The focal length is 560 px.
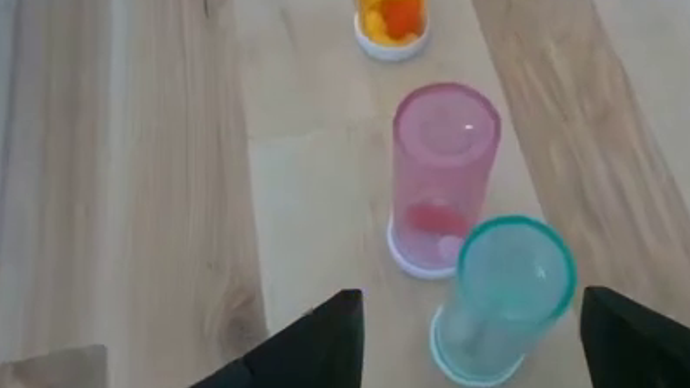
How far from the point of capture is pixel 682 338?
0.07 meters

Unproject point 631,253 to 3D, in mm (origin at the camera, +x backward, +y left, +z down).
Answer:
(-160, -87, 18)

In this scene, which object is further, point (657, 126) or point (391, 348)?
point (657, 126)

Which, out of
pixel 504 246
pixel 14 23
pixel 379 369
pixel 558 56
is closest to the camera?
pixel 504 246

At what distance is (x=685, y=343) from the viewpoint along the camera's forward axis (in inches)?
2.80

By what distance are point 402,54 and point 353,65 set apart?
0.058 feet

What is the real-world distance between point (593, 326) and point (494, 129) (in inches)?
1.74

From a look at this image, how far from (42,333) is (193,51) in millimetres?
104

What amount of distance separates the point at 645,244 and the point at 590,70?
0.223 ft

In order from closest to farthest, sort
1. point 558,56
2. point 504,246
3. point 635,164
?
point 504,246 → point 635,164 → point 558,56

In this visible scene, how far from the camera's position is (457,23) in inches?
8.18

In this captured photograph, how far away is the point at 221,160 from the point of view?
18.9 cm

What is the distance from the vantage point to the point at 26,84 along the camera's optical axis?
0.692ft

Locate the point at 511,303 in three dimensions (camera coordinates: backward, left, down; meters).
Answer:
(-0.099, -0.031, 0.020)

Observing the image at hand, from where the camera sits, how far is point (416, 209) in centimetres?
13.6

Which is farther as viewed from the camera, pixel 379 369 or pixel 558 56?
pixel 558 56

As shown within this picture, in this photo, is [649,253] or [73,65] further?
[73,65]

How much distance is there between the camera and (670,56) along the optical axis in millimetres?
192

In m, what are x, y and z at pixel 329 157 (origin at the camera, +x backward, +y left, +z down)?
(-0.186, 0.004, -0.012)

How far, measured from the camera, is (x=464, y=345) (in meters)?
0.13

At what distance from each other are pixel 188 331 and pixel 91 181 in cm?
6.1

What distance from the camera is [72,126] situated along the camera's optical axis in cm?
20.1

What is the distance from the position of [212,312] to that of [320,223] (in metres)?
0.04
